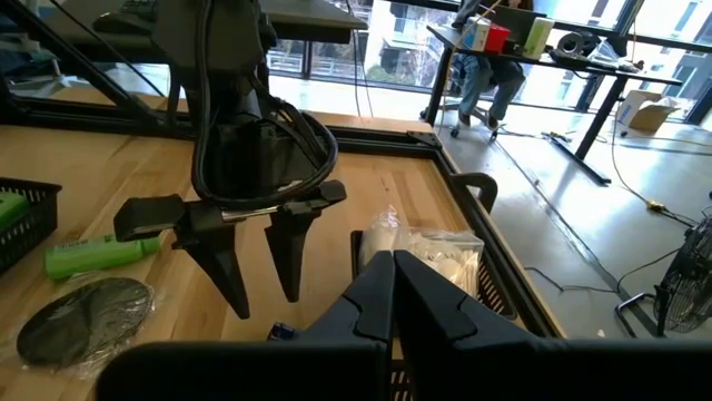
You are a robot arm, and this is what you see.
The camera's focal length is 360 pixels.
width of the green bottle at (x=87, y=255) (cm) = 3.1
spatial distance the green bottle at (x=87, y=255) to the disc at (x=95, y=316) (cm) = 7.0
